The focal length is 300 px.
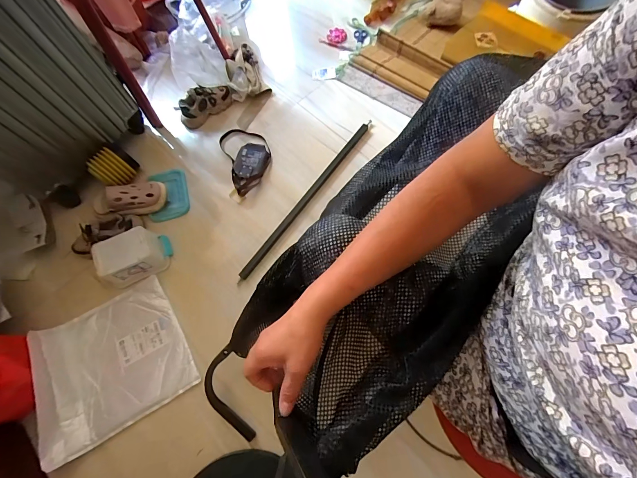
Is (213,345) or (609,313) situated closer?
(609,313)

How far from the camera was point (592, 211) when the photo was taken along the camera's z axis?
183mm

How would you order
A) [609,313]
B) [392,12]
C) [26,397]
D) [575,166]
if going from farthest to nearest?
[392,12] > [26,397] > [575,166] > [609,313]

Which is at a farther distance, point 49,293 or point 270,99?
point 270,99

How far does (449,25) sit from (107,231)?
1388mm

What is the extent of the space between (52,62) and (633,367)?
115.3 cm

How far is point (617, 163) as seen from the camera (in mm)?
185

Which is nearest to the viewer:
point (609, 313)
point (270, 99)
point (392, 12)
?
point (609, 313)

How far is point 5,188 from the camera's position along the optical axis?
93.1cm

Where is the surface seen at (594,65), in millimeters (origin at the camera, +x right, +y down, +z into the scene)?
(176, -110, 192)

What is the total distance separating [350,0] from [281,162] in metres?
0.843

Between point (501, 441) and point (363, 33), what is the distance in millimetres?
1368

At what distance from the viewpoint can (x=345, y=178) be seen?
985mm

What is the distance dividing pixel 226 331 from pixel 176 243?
32.8cm

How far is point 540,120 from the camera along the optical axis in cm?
22.4

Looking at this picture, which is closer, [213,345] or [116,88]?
[213,345]

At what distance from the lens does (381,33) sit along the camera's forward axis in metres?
1.120

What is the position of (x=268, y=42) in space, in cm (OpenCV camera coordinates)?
(-24.8, -98.4, 151.5)

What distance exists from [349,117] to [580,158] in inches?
37.61

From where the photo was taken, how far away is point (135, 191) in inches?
36.41

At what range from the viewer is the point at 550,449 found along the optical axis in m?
0.297

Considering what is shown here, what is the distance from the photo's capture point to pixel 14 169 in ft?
2.658

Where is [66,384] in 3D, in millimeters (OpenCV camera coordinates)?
(-650, 377, 780)
